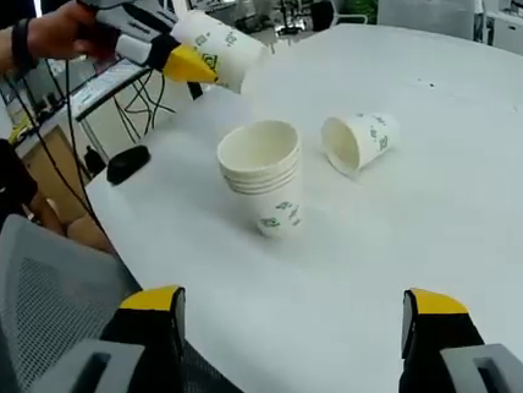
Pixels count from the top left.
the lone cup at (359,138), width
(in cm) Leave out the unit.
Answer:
6.4
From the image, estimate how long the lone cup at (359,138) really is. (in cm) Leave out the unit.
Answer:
10.3
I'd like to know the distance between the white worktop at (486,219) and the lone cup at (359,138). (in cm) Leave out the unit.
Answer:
18.4
